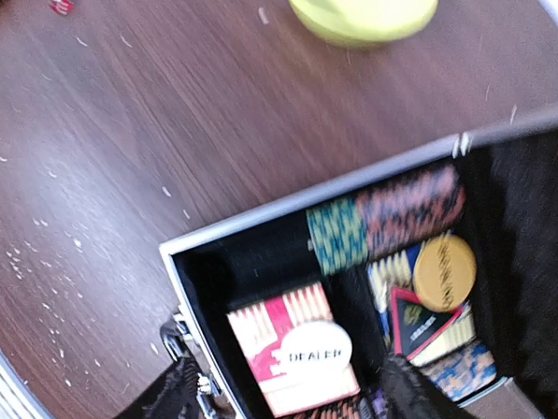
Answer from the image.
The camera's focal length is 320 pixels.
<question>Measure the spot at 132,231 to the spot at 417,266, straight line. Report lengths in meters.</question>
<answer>About 0.201 m.</answer>
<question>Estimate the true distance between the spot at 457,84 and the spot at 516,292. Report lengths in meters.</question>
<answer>I'd say 0.166 m.</answer>
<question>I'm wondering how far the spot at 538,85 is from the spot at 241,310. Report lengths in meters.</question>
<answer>Roughly 0.325 m.</answer>
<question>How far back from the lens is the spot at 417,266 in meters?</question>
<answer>0.187 m, roughly.</answer>
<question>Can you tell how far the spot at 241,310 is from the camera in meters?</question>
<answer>Somewhere near 0.198 m.</answer>
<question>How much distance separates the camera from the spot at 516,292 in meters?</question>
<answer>That's 0.176 m.</answer>
